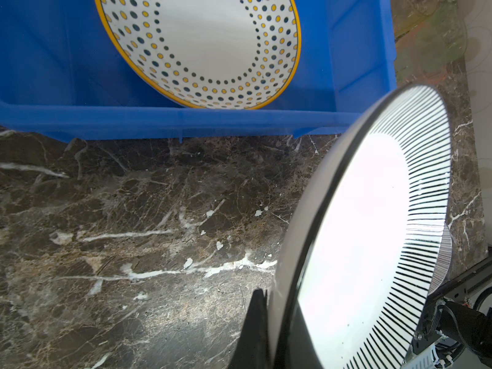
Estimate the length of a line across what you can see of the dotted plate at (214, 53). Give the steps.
True size ≈ 18.2 cm
Opposite edges: (121, 54), (299, 54)
Size in pixels = 299 - 121 = 178 px
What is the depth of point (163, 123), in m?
0.151
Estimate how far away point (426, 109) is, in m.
0.125
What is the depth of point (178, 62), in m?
0.223
